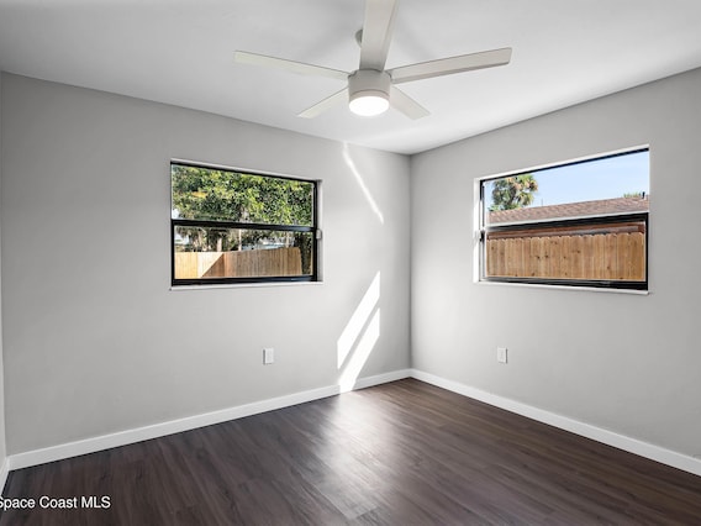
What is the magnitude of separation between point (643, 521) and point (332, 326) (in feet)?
8.29

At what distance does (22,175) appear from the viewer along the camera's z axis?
8.11ft

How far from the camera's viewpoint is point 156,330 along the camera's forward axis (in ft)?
9.66

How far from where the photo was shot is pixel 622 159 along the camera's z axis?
2899mm

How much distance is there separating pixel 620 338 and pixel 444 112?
2050 millimetres

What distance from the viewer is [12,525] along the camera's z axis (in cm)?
198

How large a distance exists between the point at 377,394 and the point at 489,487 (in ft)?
5.38

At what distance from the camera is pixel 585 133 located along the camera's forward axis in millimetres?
3020

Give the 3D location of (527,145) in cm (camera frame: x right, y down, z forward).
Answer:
(145, -97, 339)

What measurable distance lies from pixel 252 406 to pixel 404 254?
2181 millimetres

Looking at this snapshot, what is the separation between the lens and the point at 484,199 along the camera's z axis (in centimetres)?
386

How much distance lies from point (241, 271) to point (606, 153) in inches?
114

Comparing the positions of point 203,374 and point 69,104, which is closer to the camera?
point 69,104

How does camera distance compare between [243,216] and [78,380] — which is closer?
[78,380]

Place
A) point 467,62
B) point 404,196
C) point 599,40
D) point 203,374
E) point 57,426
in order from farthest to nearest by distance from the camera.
point 404,196 → point 203,374 → point 57,426 → point 599,40 → point 467,62

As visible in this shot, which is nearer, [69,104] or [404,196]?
[69,104]

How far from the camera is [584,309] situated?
306cm

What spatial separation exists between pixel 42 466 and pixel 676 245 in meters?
4.19

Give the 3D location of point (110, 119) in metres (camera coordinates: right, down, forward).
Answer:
(-1.64, -0.98, 2.76)

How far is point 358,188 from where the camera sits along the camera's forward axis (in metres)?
4.07

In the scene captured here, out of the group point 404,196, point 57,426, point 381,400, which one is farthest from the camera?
point 404,196

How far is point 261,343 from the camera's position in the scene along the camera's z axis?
3445 millimetres

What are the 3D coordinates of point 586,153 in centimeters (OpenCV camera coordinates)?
(171, -79, 301)
